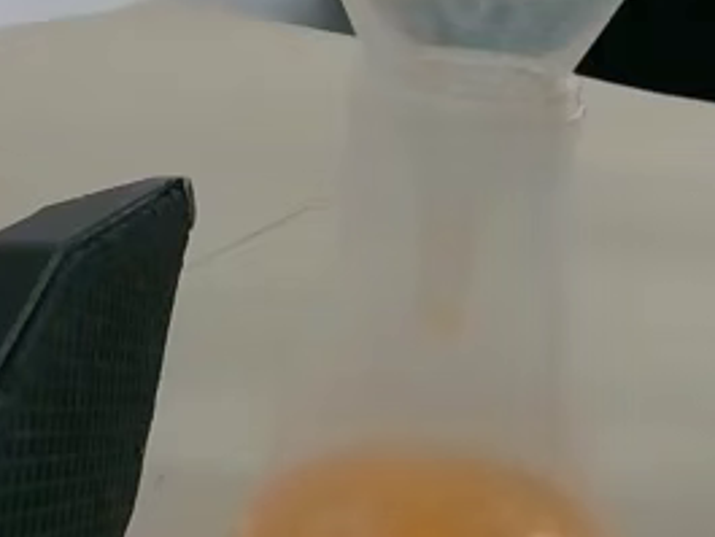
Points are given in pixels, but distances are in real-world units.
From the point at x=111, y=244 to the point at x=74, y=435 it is 15 millimeters.
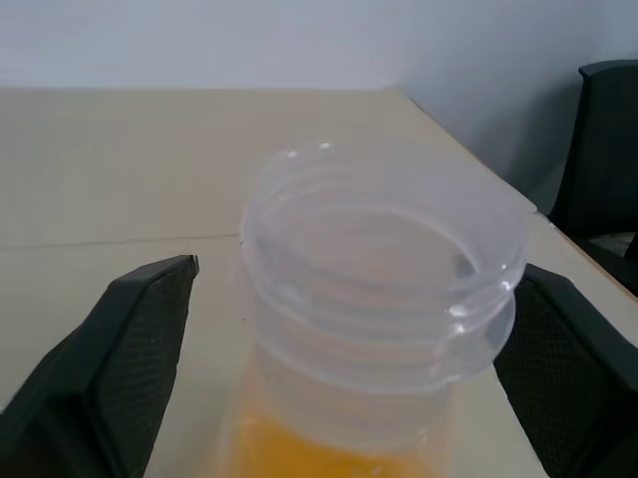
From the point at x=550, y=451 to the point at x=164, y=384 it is 73 millimeters.
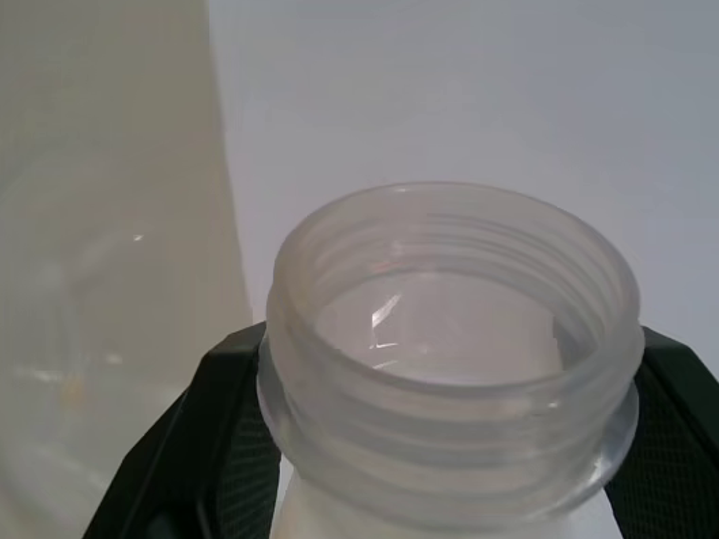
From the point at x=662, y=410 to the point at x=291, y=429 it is 49 millimeters.
